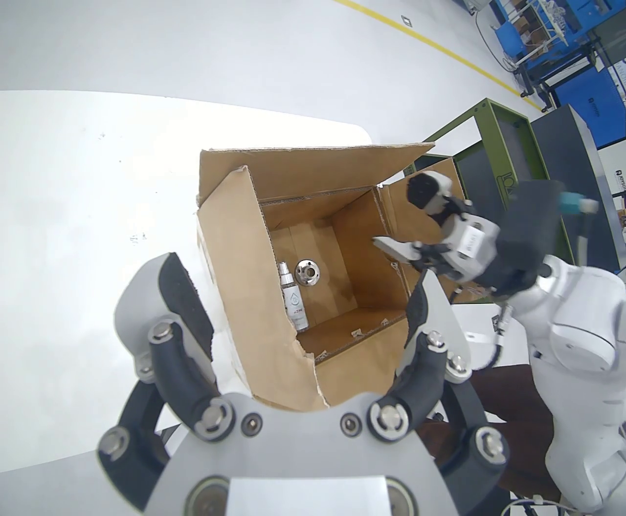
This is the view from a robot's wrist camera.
[request] Which lies at the greater depth: pixel (78,365) or pixel (474,82)?
1: pixel (78,365) 2: pixel (474,82)
[reply] 2
[request] Which lies at the greater depth: pixel (247,12) or the small spray bottle @ (294,304)?
1: pixel (247,12) 2: the small spray bottle @ (294,304)
[reply] 1
[request] Which lies at the greater depth: pixel (295,27) or the bench @ (73,195)?
1: the bench @ (73,195) 2: pixel (295,27)
[reply] 2
